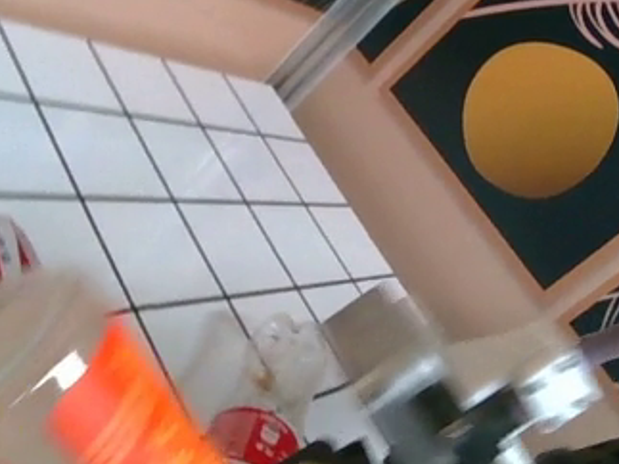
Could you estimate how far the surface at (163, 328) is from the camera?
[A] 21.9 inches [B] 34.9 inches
A

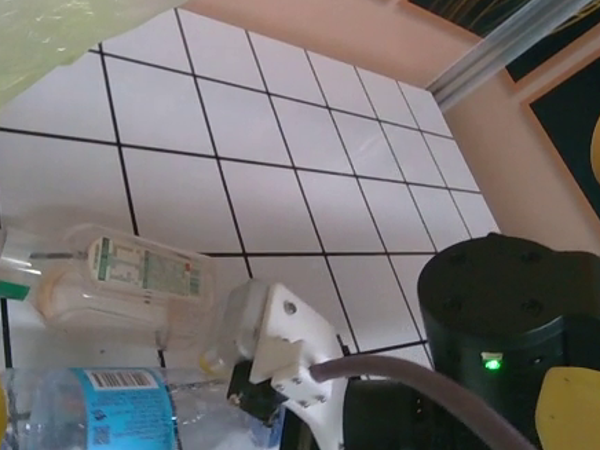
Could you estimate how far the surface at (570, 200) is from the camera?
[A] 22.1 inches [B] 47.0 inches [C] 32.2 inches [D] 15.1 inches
C

